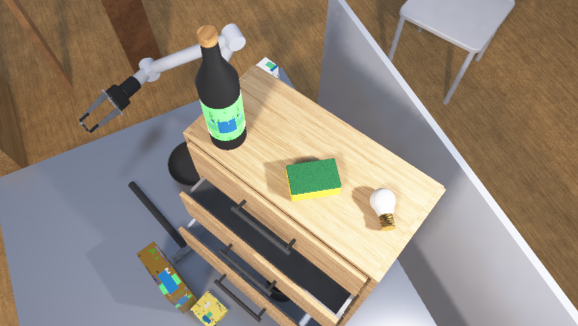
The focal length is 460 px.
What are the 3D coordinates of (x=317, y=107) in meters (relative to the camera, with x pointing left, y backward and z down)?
(-0.059, -0.990, -0.118)

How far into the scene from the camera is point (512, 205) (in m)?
2.36

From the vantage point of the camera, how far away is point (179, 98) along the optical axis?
2.64 meters

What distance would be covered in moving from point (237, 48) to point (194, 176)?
1.485 ft

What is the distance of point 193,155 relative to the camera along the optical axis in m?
0.99

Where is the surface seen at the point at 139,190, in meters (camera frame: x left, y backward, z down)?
(0.503, -1.519, 0.092)

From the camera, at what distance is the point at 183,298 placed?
4.116 feet

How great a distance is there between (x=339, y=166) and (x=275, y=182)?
5.23 inches

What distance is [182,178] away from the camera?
1550 millimetres

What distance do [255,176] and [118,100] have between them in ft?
2.62

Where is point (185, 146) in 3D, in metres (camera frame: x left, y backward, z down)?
(0.361, -1.584, -0.058)

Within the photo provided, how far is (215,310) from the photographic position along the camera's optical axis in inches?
52.95

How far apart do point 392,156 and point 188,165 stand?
0.85 meters

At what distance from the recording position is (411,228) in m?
0.87

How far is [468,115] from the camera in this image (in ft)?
8.54

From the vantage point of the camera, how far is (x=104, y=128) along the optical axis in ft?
8.35
